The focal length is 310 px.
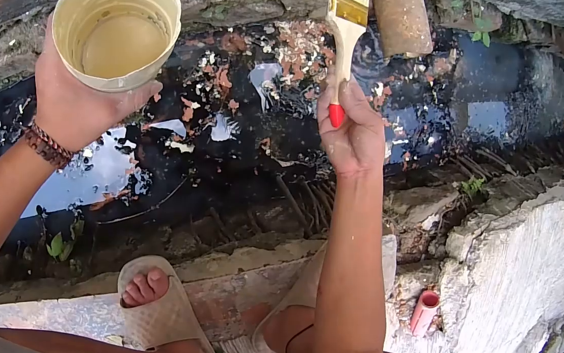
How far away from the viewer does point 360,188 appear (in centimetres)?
35.0

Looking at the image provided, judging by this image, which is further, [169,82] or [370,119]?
[169,82]

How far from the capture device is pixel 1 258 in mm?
543

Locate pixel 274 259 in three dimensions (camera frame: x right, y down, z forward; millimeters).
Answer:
(-11, 137, 507)

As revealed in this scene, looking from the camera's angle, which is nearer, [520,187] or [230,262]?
[230,262]

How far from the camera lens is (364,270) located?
1.067 ft

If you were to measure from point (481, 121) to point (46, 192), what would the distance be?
1307 mm

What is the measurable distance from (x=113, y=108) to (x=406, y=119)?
77.3 centimetres

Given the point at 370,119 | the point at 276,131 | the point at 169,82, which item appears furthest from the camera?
the point at 276,131

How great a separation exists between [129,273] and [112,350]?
16.6cm

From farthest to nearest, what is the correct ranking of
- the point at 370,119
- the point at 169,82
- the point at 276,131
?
the point at 276,131
the point at 169,82
the point at 370,119

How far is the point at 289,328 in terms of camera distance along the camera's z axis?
45.3cm

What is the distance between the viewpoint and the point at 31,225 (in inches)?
23.94

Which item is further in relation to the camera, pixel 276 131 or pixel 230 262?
pixel 276 131

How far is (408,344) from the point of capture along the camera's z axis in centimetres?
63.6

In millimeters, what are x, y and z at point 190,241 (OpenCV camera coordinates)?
(-186, 133, 614)

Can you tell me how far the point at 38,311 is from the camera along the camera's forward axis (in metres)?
0.405

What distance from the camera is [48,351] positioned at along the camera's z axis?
0.609ft

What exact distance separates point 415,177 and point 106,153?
0.782 meters

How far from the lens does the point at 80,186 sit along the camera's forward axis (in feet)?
2.055

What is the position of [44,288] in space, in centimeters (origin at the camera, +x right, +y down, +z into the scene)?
(-44.2, 21.2, 44.1)

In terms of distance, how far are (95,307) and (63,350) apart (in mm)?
262

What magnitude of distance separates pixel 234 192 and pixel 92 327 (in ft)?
1.437
